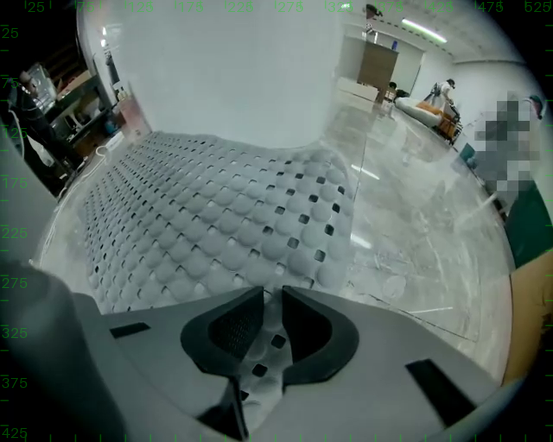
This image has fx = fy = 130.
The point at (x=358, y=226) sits 13.7 centimetres from the camera.
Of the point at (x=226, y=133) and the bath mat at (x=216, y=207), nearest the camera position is the bath mat at (x=216, y=207).
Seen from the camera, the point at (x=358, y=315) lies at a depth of 5.2 centimetres.
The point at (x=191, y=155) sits 20.8 centimetres from the camera.
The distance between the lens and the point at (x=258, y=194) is 15.2 centimetres.
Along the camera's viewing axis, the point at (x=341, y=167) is 16.0 centimetres out.
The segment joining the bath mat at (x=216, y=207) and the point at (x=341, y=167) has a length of 17.0 centimetres.
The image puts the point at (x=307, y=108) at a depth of 15.8 centimetres.
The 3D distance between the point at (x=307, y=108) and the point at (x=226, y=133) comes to 16.0 centimetres.
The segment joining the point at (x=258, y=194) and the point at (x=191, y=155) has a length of 17.4 centimetres.
